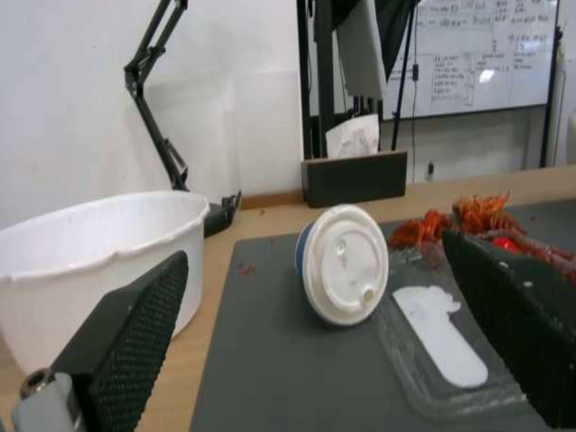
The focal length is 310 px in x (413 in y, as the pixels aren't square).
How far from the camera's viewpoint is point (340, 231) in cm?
29.7

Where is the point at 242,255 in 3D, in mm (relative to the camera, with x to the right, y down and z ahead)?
(-73, 48, 495)

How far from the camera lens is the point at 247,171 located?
2.402ft

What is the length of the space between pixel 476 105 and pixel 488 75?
19.1cm

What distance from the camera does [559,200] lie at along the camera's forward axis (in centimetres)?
57.5

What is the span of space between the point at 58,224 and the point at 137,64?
1.079 feet

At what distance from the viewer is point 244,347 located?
29.6 centimetres

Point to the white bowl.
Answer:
[79,257]

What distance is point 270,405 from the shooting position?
0.234 metres

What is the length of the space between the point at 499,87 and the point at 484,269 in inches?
121.94

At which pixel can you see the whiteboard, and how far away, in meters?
[483,50], 2.469 meters

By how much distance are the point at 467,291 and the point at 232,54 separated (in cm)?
70.7

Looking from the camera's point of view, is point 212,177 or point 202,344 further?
point 212,177

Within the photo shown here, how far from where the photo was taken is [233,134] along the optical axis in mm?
748

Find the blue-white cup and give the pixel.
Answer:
(343, 270)

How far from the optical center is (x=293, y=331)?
12.26 inches

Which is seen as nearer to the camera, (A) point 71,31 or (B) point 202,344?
(B) point 202,344

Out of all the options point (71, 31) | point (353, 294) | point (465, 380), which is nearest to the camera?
point (465, 380)

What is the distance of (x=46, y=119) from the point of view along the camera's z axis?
0.716 m

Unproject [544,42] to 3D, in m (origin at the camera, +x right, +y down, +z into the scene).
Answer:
(2.102, -1.064, 2.515)
